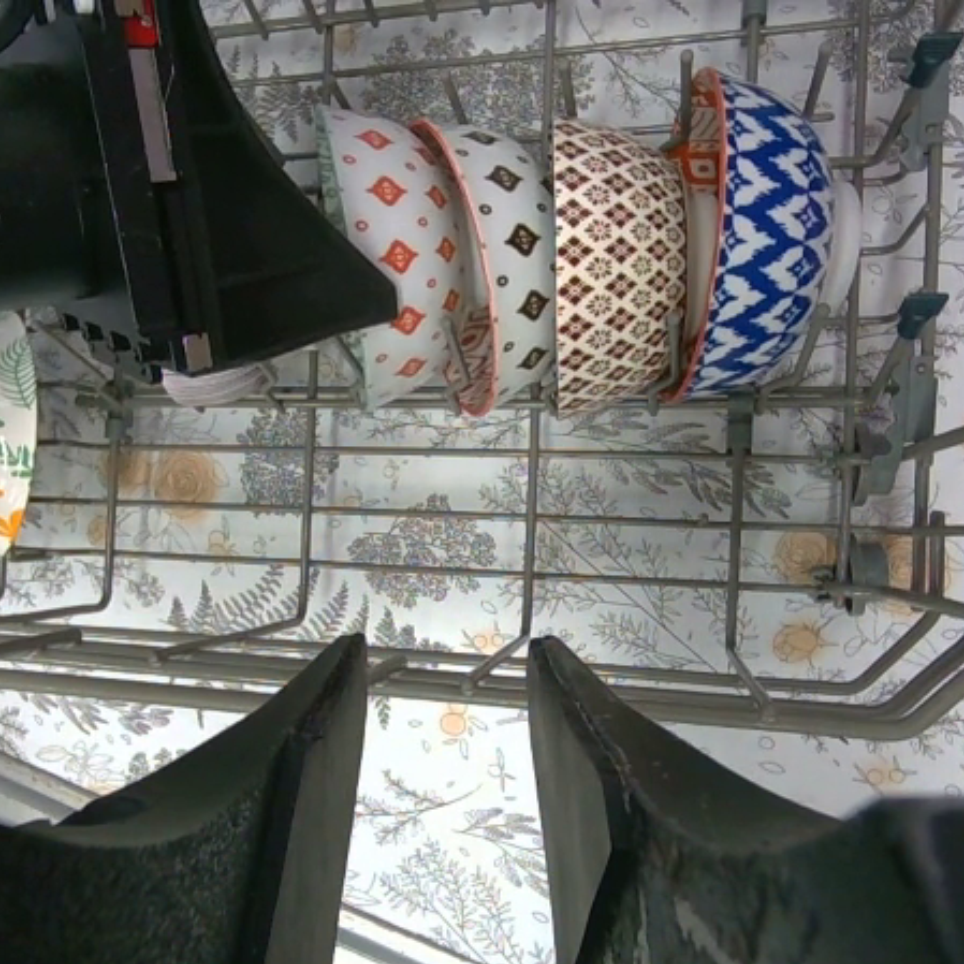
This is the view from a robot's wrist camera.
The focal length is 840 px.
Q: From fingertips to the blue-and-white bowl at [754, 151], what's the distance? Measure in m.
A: 0.196 metres.
